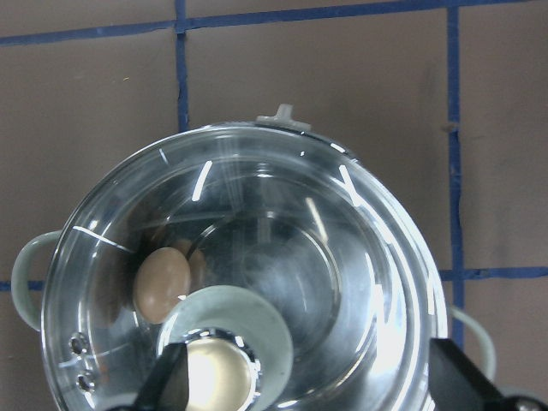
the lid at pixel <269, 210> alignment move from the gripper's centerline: Left: 0.7 in / up: 1.6 in
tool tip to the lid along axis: 6.2 in
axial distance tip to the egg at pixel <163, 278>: 5.4 in
